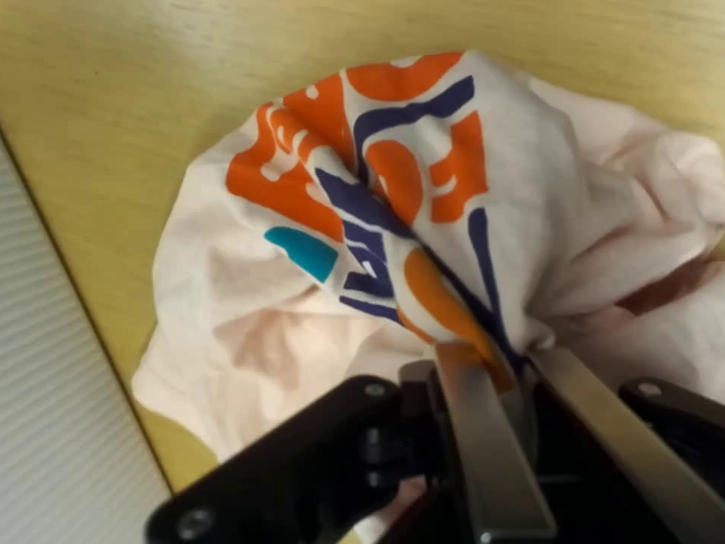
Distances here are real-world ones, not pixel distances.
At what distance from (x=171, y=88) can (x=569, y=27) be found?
6.60 inches

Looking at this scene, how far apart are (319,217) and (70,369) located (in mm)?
198

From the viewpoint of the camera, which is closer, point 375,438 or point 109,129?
point 375,438

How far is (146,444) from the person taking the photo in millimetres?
327

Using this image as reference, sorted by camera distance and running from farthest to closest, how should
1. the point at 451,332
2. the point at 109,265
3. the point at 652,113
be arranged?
the point at 109,265 > the point at 652,113 > the point at 451,332

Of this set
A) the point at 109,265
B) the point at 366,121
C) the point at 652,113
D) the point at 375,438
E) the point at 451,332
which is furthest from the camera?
the point at 109,265

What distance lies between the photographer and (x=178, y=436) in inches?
12.55

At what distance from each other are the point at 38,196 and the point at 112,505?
169 mm

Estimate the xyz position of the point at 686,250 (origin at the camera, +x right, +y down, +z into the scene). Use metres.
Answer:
(0.093, -0.006, 0.158)

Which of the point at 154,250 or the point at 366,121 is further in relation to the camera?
the point at 154,250

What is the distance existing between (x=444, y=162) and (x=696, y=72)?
0.327ft

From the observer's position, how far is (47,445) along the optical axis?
0.272 metres

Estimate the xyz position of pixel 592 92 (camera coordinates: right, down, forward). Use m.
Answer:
(0.081, -0.063, 0.194)

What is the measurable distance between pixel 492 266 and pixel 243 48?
0.154 metres

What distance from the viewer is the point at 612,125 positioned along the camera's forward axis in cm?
17.8

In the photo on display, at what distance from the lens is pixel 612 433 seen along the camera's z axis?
0.092 m

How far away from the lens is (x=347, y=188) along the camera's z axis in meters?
0.158

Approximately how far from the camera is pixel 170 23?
240mm

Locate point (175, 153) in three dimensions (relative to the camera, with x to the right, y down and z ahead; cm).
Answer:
(-8.7, -5.5, 26.0)

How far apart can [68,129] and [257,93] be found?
0.355 ft

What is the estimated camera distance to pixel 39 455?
26.6 centimetres

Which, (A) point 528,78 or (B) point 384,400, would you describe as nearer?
(B) point 384,400

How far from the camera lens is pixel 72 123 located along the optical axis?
27.5 centimetres
